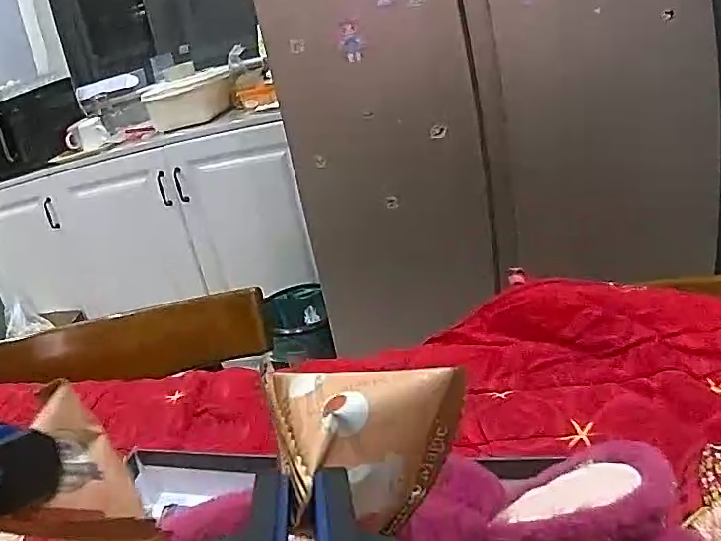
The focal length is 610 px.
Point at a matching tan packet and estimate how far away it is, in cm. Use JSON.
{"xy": [366, 447], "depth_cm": 12.7}
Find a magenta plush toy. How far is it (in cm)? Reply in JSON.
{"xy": [573, 516], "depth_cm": 21.2}
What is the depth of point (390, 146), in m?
1.144
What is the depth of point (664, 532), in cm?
20.3
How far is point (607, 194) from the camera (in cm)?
107.6
